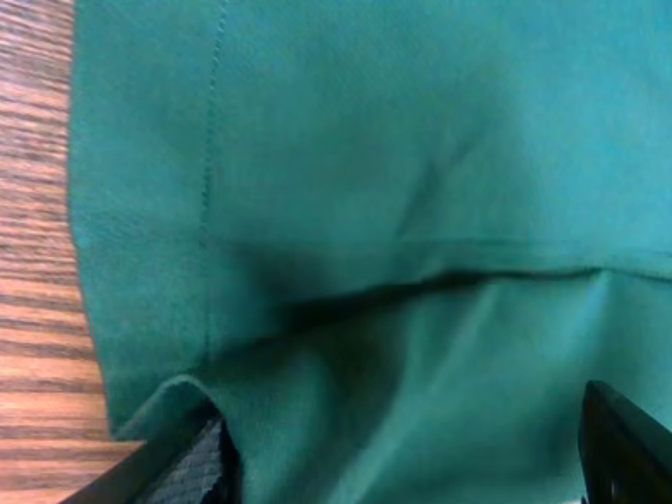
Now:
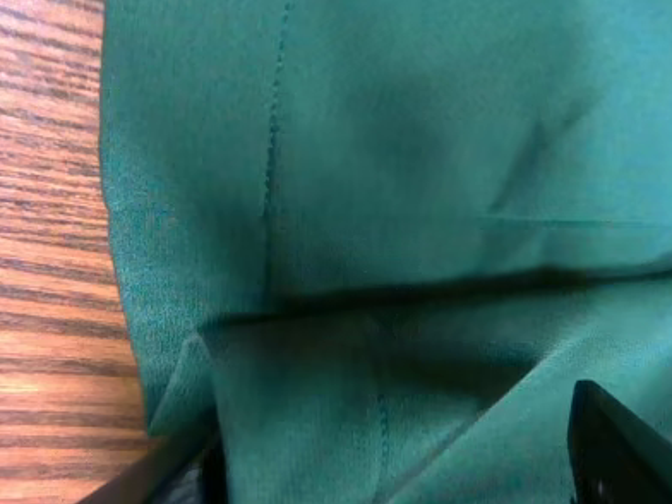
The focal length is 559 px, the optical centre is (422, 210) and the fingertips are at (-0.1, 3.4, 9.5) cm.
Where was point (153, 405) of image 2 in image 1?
[122, 417]
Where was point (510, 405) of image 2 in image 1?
[434, 406]
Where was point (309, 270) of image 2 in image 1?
[242, 291]
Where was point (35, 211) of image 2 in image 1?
[14, 253]
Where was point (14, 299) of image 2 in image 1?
out of view
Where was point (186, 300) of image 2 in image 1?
[141, 321]
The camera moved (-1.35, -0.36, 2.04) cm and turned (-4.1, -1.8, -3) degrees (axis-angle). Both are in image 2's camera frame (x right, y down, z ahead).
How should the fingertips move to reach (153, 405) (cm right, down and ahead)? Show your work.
Same point in image 1: (122, 417)
Lens distortion: small
Without the rotation = (122, 417) rotated by (4.1, 1.8, 3) degrees = (142, 355)
Disparity in y = 355 - 405 = -50 px
Pixels from centre = 355 - 210 = 145 px
Depth = (focal length * move down - pixels from centre * move ahead) / disparity = (559 * (-0.36) - 145 * 2.04) / (-50) = (-201.24 - 295.8) / (-50) = -497.04 / (-50) = 9.9 cm
Right of the camera = (x - centre x) * depth / focal length = (153 - 422) * 9.9 / 559 = -4.8 cm
Down from the camera = (y - centre y) * depth / focal length = (405 - 210) * 9.9 / 559 = 3.5 cm
From the fingertips = (right, down, depth) - fingertips = (-4.8, 3.5, 9.9) - (-0.1, 3.4, 9.5) = (-4.7, 0.1, 0.4) cm
Would closing now pinch that exact spot? maybe
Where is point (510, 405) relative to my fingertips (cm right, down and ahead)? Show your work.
Same point in image 1: (434, 406)
Lens distortion: small
Without the rotation = (434, 406) rotated by (4.1, 1.8, 3) degrees = (442, 363)
Disparity in x = 442 - 510 = -68 px
Pixels from centre = 442 - 422 = 20 px
Depth = (focal length * move right - pixels from centre * move ahead) / disparity = (559 * (-1.35) - 20 * 2.04) / (-68) = (-754.65 - 40.8) / (-68) = -795.45 / (-68) = 11.7 cm
Right of the camera = (x - centre x) * depth / focal length = (510 - 422) * 11.7 / 559 = 1.8 cm
Down from the camera = (y - centre y) * depth / focal length = (405 - 210) * 11.7 / 559 = 4.1 cm
From the fingertips = (right, down, depth) - fingertips = (1.8, 4.1, 11.7) - (-0.1, 3.4, 9.5) = (1.9, 0.7, 2.2) cm
Would closing now pinch that exact spot? no
